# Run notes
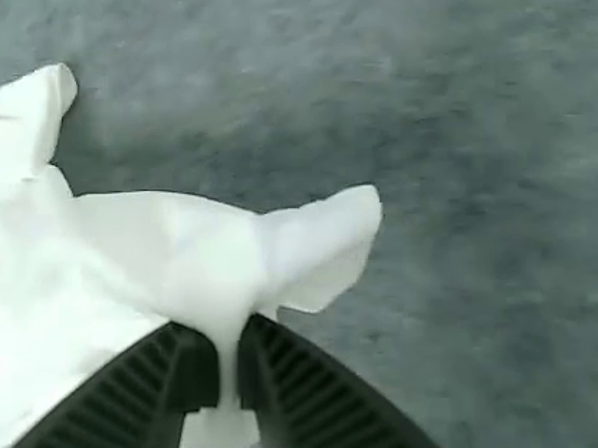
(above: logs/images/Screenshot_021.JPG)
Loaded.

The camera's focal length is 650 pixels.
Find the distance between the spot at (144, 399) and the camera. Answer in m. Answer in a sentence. The camera is 0.104 m from the spot at (144, 399).
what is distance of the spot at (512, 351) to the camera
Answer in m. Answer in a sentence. The spot at (512, 351) sits about 0.272 m away.
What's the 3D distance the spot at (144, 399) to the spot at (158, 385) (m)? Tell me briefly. Estimated: 0.004 m.
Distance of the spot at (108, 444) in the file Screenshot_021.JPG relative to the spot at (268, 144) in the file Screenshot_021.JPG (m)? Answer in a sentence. They're about 0.222 m apart.
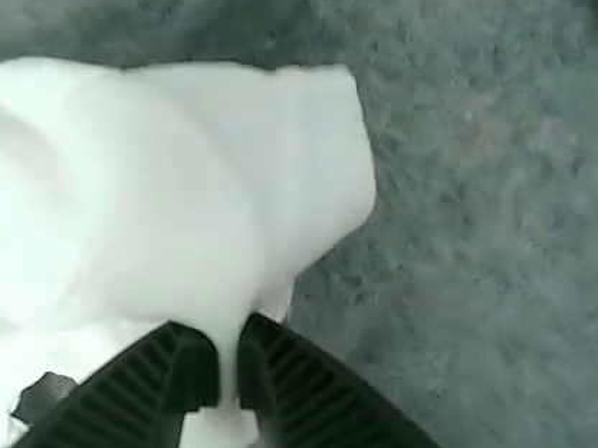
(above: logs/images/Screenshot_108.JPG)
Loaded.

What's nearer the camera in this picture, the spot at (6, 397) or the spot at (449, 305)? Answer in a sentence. The spot at (6, 397) is the nearer one.
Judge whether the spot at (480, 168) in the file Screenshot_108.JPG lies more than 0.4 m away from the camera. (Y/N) N.
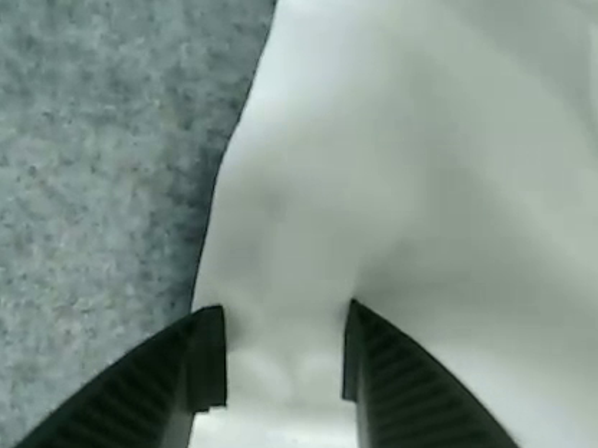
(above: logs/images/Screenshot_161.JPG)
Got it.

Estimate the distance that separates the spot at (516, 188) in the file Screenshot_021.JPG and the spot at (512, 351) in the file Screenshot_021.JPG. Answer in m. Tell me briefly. 0.069 m or so.
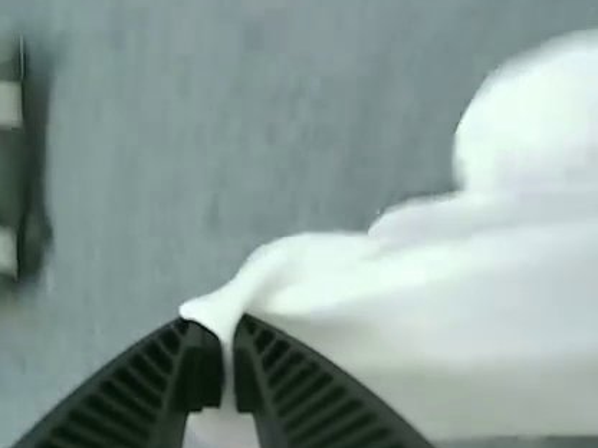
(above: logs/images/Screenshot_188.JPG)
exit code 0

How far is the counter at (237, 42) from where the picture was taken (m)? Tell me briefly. Around 0.382 m.
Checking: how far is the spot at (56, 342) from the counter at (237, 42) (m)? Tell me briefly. Close to 0.200 m.
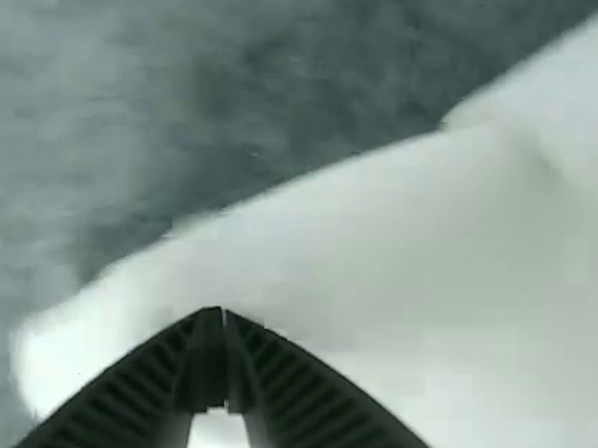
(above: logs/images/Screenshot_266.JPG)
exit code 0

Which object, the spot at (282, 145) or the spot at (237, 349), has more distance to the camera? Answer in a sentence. That would be the spot at (282, 145).
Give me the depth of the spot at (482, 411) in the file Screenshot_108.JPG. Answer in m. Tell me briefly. Close to 0.233 m.
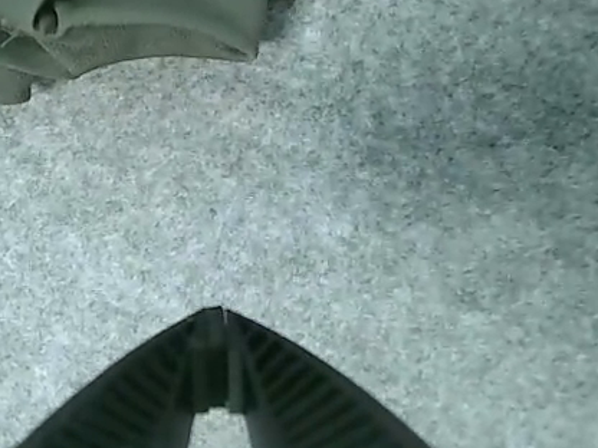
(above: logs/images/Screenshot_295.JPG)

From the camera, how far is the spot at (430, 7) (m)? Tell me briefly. Around 0.182 m.
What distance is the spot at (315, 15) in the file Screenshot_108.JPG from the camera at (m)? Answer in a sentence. I'd estimate 0.225 m.
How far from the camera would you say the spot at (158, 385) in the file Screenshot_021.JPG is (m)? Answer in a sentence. It's about 0.108 m away.
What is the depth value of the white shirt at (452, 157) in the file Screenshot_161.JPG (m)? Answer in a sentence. I'd say 0.113 m.
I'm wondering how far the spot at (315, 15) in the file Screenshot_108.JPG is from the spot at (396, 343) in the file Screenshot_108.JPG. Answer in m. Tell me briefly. ~0.119 m
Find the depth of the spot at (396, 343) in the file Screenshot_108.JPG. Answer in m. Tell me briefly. Approximately 0.233 m.
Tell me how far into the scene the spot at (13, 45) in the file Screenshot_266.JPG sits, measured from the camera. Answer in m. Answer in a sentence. I'd say 0.146 m.
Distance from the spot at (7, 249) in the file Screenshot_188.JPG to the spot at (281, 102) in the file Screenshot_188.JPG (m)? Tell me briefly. Straight line: 0.169 m.
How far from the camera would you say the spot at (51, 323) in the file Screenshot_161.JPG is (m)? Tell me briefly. About 0.122 m.
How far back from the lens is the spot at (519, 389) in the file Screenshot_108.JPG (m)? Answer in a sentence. I'd estimate 0.232 m.
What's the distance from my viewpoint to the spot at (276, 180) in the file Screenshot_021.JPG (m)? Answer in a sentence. The depth is 0.298 m.
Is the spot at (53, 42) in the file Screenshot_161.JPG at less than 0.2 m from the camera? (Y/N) Y.
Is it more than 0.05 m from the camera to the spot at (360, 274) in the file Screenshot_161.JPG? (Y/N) Y.
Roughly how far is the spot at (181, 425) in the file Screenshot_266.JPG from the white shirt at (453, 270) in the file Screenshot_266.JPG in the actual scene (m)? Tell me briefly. Around 0.063 m.
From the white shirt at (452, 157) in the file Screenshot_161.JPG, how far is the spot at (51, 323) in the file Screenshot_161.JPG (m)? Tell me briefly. Roughly 0.080 m in a straight line.
